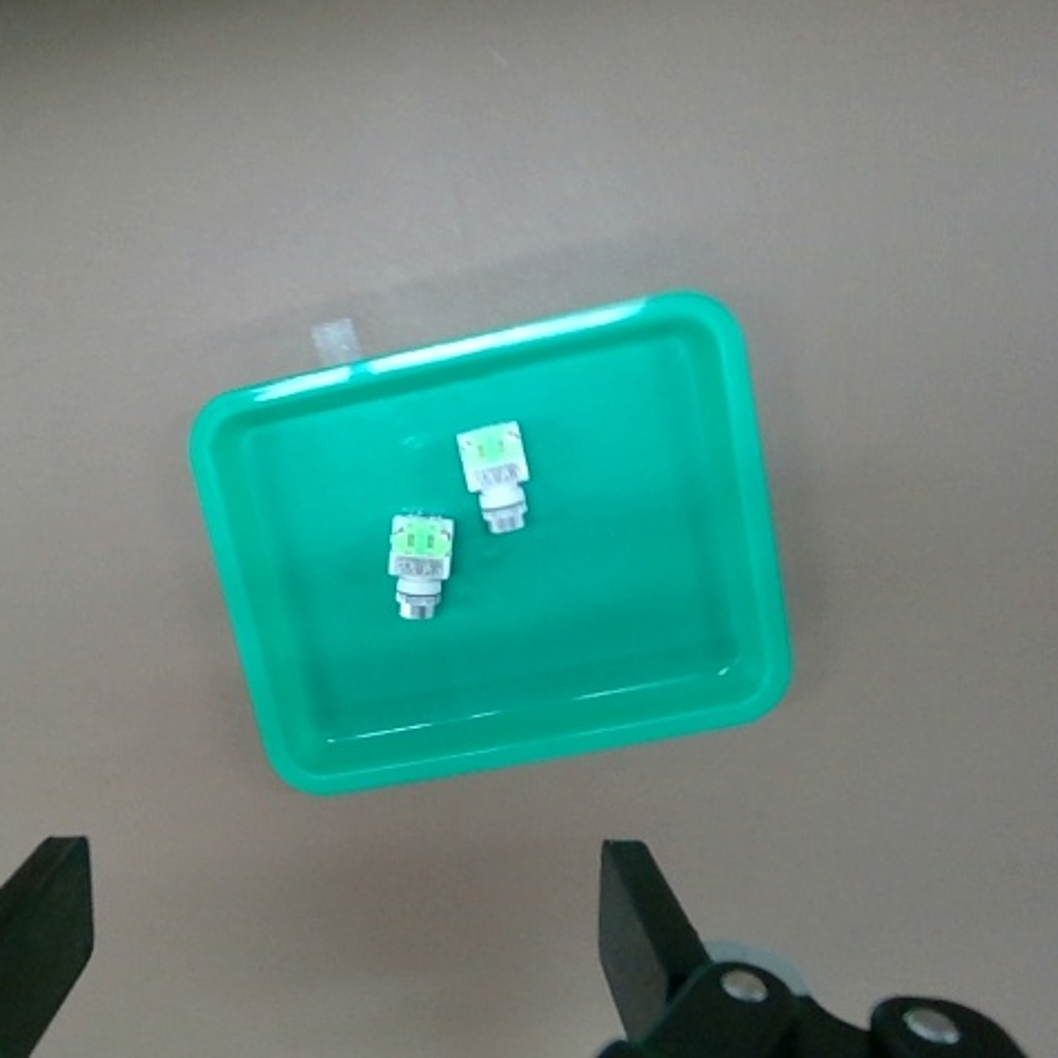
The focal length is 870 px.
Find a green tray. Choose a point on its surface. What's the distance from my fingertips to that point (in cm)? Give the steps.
Where the fingertips would meet: pixel (349, 859), depth ≈ 16.4 cm
Green tray: pixel (622, 622), depth ≈ 55.0 cm
Forward = object depth - fingertip depth = 55.0 - 16.4 = 38.6 cm
Right of the fingertips ≈ 15.0 cm
Down from the fingertips ≈ -0.5 cm
Total distance = √(forward² + right² + down²) = √(38.6² + 15.0² + (-0.5)²) = 41.4 cm
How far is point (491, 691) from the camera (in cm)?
56.5
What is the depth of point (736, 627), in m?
0.541
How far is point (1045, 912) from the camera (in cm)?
56.7
